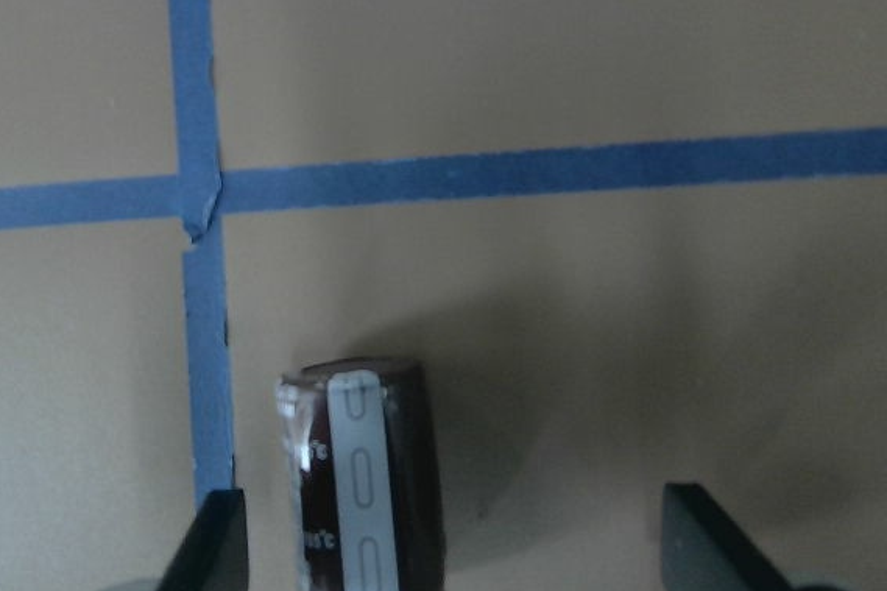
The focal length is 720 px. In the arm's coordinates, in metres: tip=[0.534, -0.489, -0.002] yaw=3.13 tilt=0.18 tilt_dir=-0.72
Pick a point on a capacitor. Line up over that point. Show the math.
Capacitor: at (359, 421)
Where the gripper would land: (448, 507)
Error right in the picture ≈ -0.013 m
Error up in the picture ≈ 0.026 m
Picture right, in the arm's axes = (cos(yaw), sin(yaw)) = (cos(3.13), sin(3.13)) = (-1.000, 0.012)
Picture up, in the arm's axes = (-sin(yaw), cos(yaw)) = (-0.012, -1.000)
Move = error right * picture right + error up * picture up = -0.013 * (-1.000, 0.012) + 0.026 * (-0.012, -1.000) = (0.013, -0.026) m
New position = tip + move = (0.534, -0.489) + (0.013, -0.026) = (0.547, -0.515) m
Distance to move = sqrt(0.013^2 + (-0.026)^2) = 0.029 m
Lined up before moving (within 0.02 m)? 0.029 >= 0.02, so no
